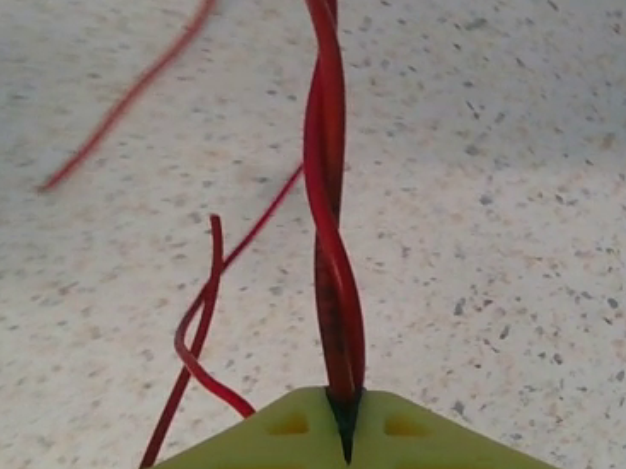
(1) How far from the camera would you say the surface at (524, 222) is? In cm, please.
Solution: 21.6
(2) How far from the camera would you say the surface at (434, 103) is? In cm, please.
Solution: 22.6
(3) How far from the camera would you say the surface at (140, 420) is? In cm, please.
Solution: 24.4
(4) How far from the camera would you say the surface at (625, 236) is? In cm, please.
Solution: 20.8
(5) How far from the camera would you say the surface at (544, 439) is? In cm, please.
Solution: 21.0
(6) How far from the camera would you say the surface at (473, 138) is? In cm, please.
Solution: 22.2
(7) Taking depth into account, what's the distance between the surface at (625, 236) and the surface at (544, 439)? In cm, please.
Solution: 6.9
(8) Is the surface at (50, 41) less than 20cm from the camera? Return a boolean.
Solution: false
